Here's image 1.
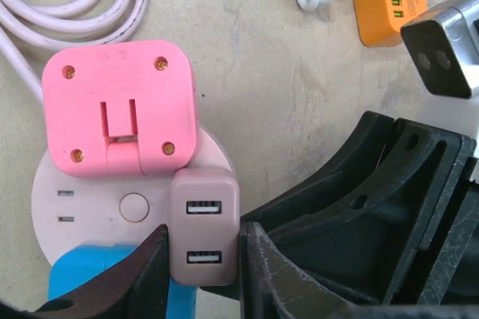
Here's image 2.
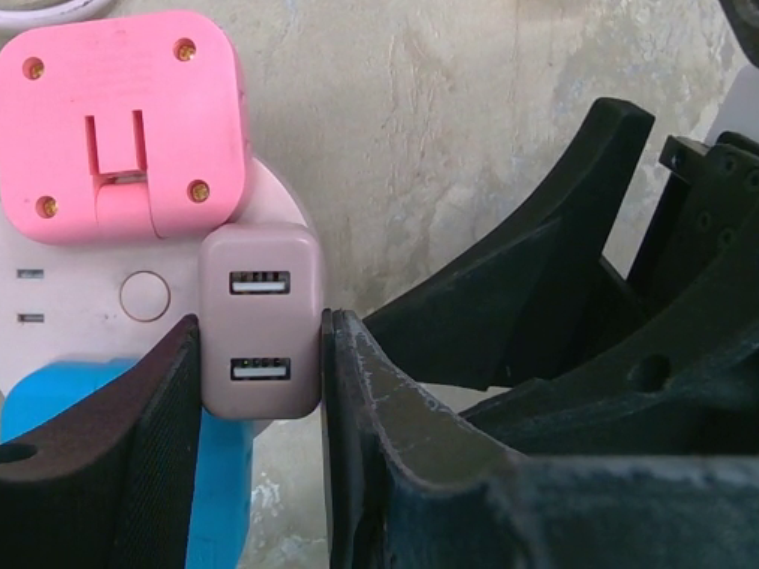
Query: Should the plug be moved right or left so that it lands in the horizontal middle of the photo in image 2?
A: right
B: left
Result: A: right
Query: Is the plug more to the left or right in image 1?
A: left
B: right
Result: A: left
